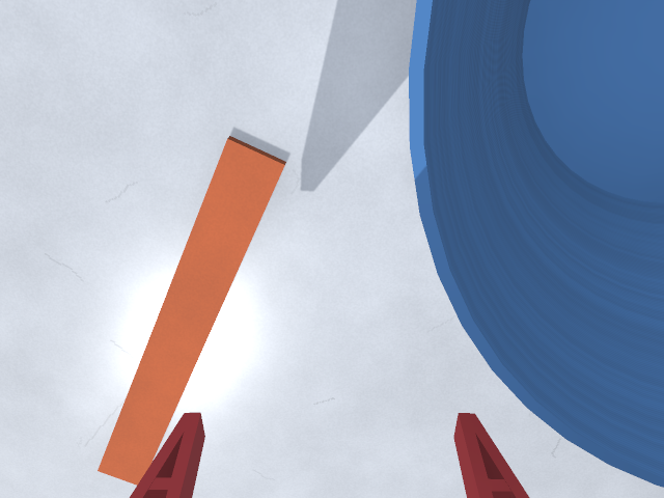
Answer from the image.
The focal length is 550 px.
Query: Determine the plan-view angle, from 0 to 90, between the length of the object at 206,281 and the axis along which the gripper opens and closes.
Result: 65°
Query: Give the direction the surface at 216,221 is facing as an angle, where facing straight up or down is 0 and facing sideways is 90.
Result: 0°
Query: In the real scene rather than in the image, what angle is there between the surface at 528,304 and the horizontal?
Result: 67°
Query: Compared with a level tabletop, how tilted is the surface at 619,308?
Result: 65°
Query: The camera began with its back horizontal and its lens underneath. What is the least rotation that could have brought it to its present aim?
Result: 25°
